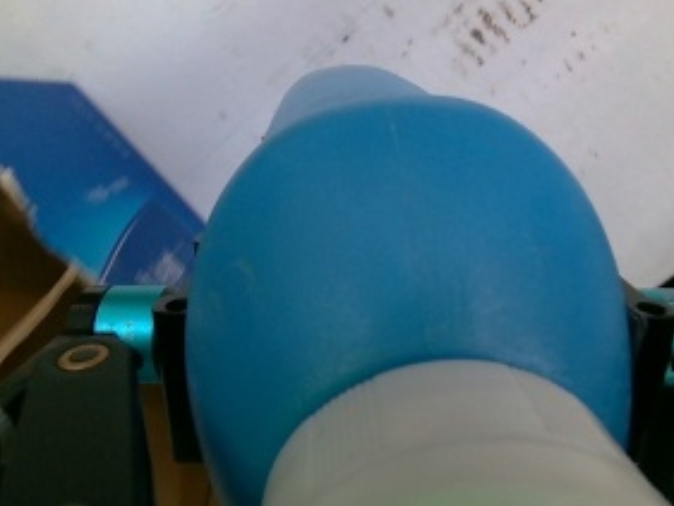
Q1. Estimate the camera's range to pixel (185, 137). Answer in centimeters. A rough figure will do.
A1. 35

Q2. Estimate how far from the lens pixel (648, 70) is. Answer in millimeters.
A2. 345

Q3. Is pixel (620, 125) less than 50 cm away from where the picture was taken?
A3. Yep.

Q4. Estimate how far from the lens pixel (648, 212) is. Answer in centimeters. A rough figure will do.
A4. 38

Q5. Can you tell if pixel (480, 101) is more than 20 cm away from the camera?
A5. Yep.

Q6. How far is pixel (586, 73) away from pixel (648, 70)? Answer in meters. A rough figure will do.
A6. 0.04

